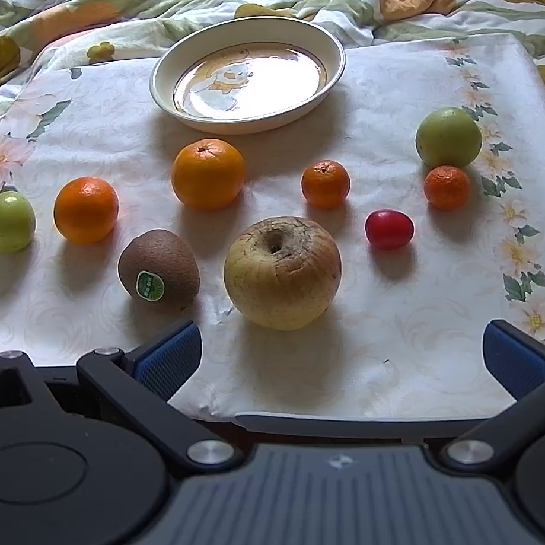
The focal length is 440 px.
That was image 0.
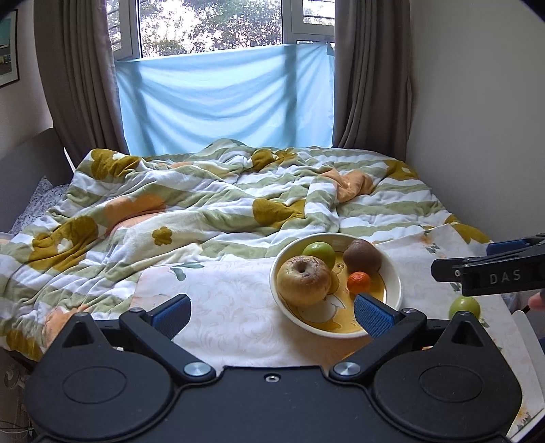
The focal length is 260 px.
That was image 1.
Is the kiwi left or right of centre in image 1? right
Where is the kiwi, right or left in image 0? left
